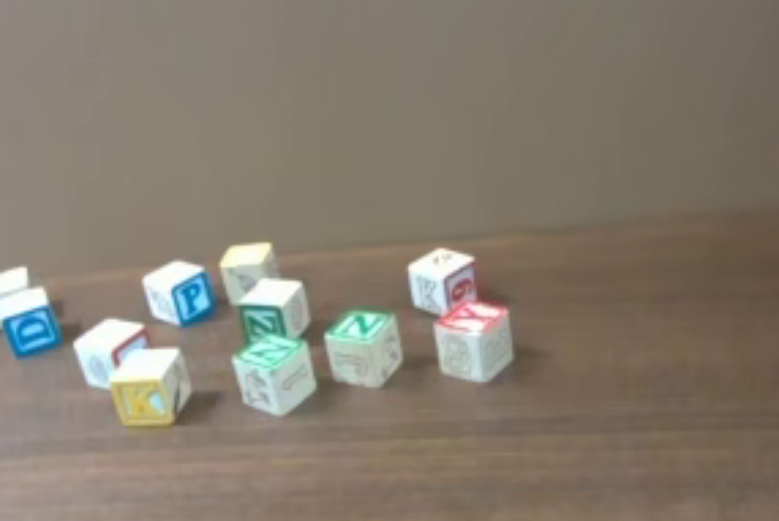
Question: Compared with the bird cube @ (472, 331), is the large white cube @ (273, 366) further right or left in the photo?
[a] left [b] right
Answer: [a]

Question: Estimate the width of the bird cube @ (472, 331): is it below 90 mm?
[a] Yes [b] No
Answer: [a]

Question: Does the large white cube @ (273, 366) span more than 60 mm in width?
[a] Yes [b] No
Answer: [b]

